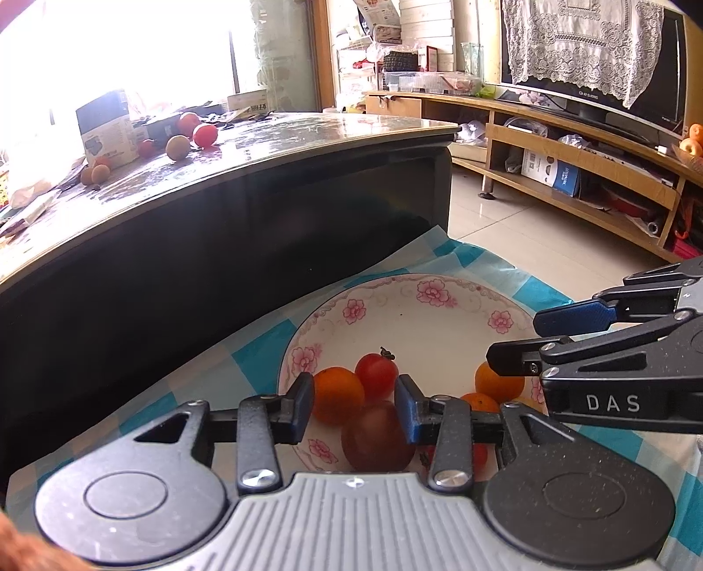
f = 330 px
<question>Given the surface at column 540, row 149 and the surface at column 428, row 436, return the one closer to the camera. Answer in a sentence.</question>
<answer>Depth-wise, of the surface at column 540, row 149 and the surface at column 428, row 436, the nearer is the surface at column 428, row 436.</answer>
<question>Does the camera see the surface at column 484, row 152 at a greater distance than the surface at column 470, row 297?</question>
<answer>yes</answer>
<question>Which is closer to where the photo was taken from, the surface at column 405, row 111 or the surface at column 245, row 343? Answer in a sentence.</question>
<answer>Depth-wise, of the surface at column 405, row 111 and the surface at column 245, row 343, the nearer is the surface at column 245, row 343.</answer>
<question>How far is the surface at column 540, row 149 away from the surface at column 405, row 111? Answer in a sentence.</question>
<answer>The segment joining the surface at column 540, row 149 and the surface at column 405, row 111 has a length of 0.734 m.</answer>
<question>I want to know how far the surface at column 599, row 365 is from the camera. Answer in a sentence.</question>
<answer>The surface at column 599, row 365 lies at roughly 0.089 m from the camera.</answer>
